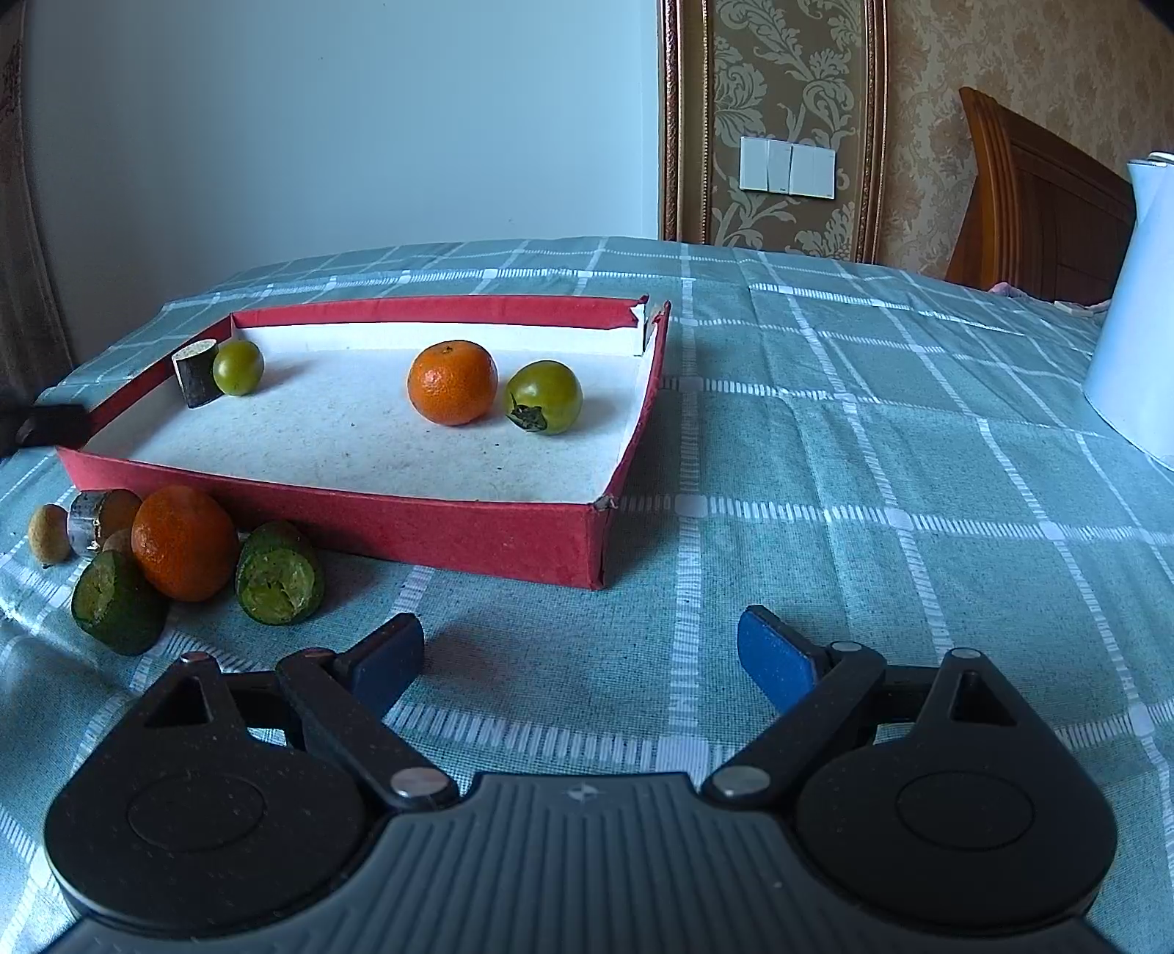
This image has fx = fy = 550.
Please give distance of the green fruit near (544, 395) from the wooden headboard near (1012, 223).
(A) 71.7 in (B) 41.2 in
(B)
